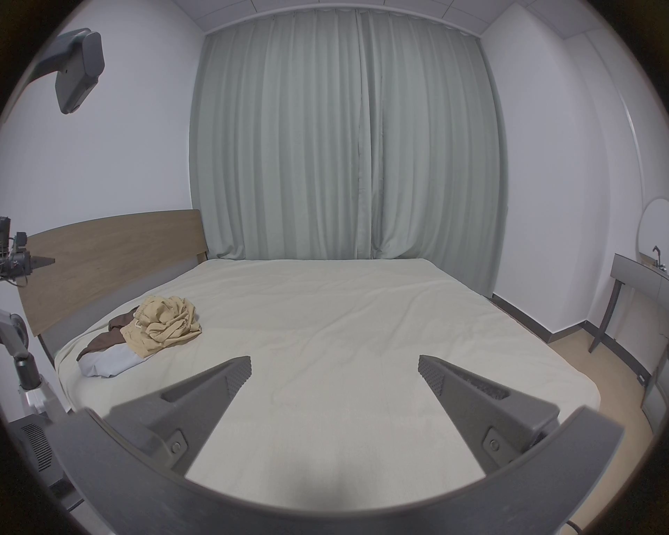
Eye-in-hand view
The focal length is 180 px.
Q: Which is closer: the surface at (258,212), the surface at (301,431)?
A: the surface at (301,431)
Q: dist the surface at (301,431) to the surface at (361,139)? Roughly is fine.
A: about 1.57 meters
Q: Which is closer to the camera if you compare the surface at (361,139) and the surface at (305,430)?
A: the surface at (305,430)
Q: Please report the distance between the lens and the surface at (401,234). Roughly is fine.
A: about 1.38 meters
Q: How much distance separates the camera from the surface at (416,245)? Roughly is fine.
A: about 1.40 meters
